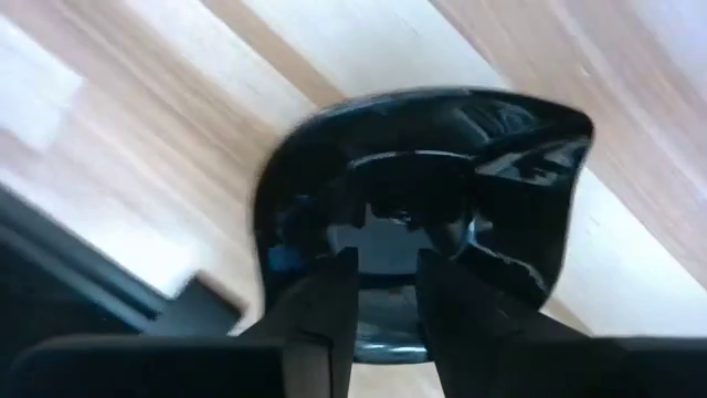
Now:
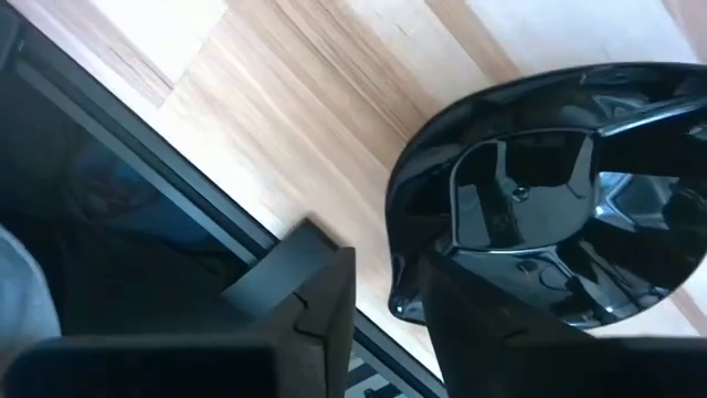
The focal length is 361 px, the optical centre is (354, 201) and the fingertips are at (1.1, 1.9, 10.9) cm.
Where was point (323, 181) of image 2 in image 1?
[205, 239]
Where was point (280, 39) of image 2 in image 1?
[137, 103]
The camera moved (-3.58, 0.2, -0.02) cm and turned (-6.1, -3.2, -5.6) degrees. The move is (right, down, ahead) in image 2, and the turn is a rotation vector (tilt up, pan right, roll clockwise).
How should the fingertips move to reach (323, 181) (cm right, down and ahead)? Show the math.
In image 1: (205, 239)
Lens distortion: small
Without the rotation = (205, 239) rotated by (6.1, 3.2, 5.6) degrees = (227, 187)
Disparity in x = 227 − 323 = -96 px
Pixels from centre = 227 − 354 = -127 px
Depth = (focal length × move right − pixels from centre × move ahead) / disparity = (361 × (-3.58) − (-127) × (-0.02)) / (-96) = (-1292.38 − 2.54) / (-96) = -1294.92 / (-96) = 13.5 cm
Right of the camera = (x − centre x) × depth / focal length = (323 − 354) × 13.5 / 361 = -1.2 cm
Down from the camera = (y − centre y) × depth / focal length = (181 − 201) × 13.5 / 361 = -0.7 cm
Offset = (right, down, depth) − fingertips = (-1.2, -0.7, 13.5) − (1.1, 1.9, 10.9) = (-2.3, -2.6, 2.6) cm
Would closing now pinch that exact spot? no
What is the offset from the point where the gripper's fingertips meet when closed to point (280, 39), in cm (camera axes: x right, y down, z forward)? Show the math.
In image 1: (137, 103)
Lens distortion: small
Without the rotation = (137, 103) rotated by (6.1, 3.2, 5.6) degrees = (168, 44)
Disparity in x = 168 − 280 = -112 px
Pixels from centre = 168 − 354 = -186 px
Depth = (focal length × move right − pixels from centre × move ahead) / disparity = (361 × (-3.58) − (-186) × (-0.02)) / (-112) = (-1292.38 − 3.72) / (-112) = -1296.1 / (-112) = 11.6 cm
Right of the camera = (x − centre x) × depth / focal length = (280 − 354) × 11.6 / 361 = -2.4 cm
Down from the camera = (y − centre y) × depth / focal length = (39 − 201) × 11.6 / 361 = -5.2 cm
Offset = (right, down, depth) − fingertips = (-2.4, -5.2, 11.6) − (1.1, 1.9, 10.9) = (-3.5, -7.1, 0.7) cm
Would closing now pinch that exact spot? no
